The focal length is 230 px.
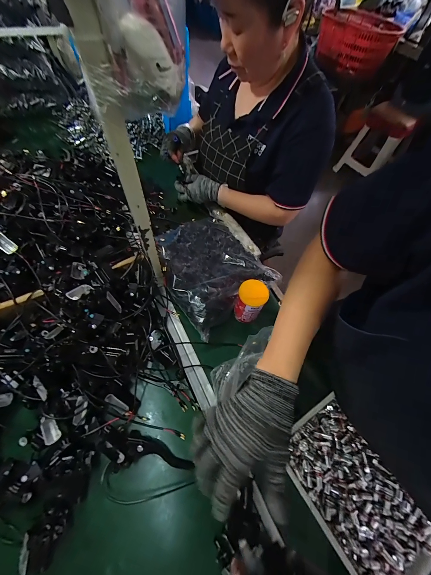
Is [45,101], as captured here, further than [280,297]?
Yes

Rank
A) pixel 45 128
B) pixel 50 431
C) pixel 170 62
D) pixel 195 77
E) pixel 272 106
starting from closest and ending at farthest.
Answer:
pixel 170 62 → pixel 50 431 → pixel 272 106 → pixel 45 128 → pixel 195 77

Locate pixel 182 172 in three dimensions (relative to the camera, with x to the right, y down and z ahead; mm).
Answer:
(-100, -350, 702)

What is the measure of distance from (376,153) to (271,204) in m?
1.84

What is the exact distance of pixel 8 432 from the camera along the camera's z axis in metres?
0.44

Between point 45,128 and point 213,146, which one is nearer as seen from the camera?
point 213,146

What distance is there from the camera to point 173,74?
0.25 metres

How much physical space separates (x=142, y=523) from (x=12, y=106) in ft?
4.70

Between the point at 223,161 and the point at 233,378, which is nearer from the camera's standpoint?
the point at 233,378

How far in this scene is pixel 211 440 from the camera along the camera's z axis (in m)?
0.26

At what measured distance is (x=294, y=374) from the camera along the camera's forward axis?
12.54 inches

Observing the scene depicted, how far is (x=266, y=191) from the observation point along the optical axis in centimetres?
64.7

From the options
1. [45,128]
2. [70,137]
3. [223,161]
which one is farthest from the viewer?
[45,128]

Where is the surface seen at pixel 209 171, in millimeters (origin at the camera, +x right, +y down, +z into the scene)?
(-17, -356, 708)

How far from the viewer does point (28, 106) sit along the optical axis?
911mm

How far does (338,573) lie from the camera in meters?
0.37

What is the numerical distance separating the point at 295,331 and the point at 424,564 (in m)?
0.40

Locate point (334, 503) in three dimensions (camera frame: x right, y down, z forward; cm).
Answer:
(19.4, 35.1, 37.4)

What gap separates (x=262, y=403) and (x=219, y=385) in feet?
0.72

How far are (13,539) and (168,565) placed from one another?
0.29 metres

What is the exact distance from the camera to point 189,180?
2.277 feet

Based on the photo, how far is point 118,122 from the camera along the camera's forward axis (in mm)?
280

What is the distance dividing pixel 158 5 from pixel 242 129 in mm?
428
